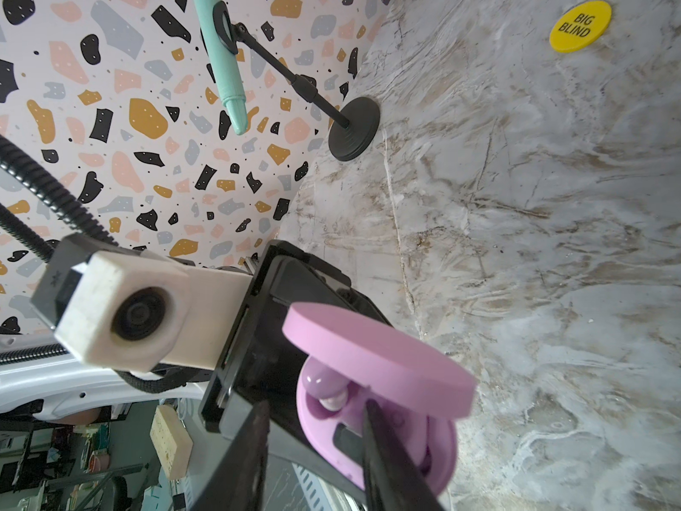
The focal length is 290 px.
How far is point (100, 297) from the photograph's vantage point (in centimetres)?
8.2

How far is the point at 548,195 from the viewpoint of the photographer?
32.1cm

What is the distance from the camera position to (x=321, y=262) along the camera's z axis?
17.2 centimetres

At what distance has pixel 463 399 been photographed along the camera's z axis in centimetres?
7.2

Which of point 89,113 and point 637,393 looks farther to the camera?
point 89,113

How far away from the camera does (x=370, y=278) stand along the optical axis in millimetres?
448

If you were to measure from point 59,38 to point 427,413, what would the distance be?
635 mm

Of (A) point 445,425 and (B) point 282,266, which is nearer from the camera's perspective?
(A) point 445,425

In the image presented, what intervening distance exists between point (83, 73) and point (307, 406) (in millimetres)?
595

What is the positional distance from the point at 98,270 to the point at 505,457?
1.180ft

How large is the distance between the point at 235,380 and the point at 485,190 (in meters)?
0.35

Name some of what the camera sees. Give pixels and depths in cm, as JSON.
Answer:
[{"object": "earbud", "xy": [322, 380], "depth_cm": 10.6}, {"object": "lid", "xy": [377, 358], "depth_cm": 7.2}]

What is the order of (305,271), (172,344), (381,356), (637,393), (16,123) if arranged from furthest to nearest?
(16,123), (637,393), (305,271), (172,344), (381,356)

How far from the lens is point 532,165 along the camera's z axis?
338 mm

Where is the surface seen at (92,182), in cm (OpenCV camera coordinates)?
(-45.3, -12.4, 47.8)

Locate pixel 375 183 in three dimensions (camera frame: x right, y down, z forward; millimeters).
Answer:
(55, -114, 488)

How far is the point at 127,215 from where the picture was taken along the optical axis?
534 millimetres

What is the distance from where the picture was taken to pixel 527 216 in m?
0.33
